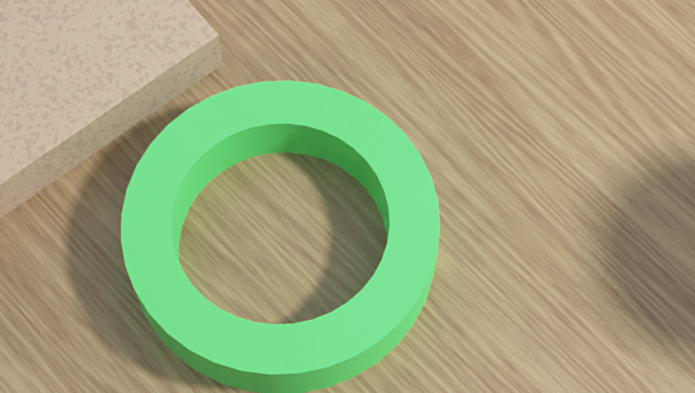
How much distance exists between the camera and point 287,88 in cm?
51.1

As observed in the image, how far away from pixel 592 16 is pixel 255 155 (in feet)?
0.472

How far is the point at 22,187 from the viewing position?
1.670 feet

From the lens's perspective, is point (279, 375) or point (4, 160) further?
point (4, 160)

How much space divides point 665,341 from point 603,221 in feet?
0.163

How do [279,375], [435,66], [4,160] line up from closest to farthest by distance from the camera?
1. [279,375]
2. [4,160]
3. [435,66]

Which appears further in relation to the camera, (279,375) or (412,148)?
(412,148)

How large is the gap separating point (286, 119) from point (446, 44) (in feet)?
0.260

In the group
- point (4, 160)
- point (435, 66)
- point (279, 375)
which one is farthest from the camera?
point (435, 66)

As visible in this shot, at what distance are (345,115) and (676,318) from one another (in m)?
0.138

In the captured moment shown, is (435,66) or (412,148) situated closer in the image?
(412,148)

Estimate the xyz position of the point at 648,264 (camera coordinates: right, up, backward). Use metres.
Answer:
(0.109, -0.025, -0.510)

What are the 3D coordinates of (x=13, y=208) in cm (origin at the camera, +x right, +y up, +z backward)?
(-12.2, -0.4, -51.6)

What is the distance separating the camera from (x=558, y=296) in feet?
1.655

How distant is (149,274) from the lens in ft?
1.580

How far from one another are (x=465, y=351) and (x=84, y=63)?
17.3cm

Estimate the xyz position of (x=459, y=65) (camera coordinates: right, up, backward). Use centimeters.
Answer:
(4.3, 5.1, -54.3)

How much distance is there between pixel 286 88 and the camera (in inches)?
20.12

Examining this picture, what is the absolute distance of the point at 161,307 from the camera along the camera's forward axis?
1.564ft

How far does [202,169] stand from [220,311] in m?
0.059

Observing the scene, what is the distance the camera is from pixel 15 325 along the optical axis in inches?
19.65

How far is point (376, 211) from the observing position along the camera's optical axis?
51.8 cm

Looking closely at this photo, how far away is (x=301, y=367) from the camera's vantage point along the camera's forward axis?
1.537 feet
